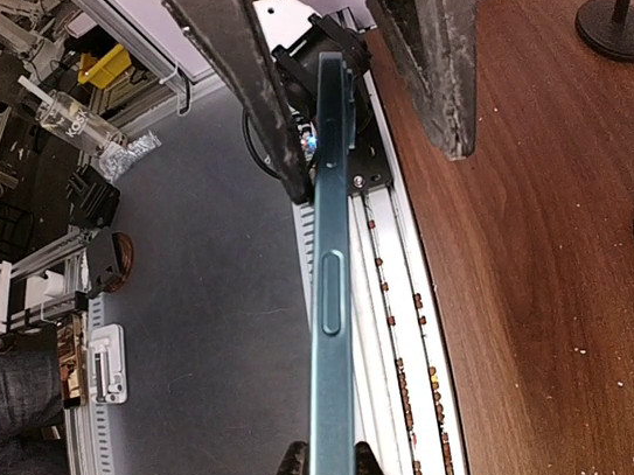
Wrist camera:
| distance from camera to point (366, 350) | 0.373 m |
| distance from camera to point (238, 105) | 0.546 m |
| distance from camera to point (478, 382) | 0.324 m |
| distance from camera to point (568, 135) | 0.357 m |
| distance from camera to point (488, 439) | 0.303 m |
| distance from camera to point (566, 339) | 0.303 m |
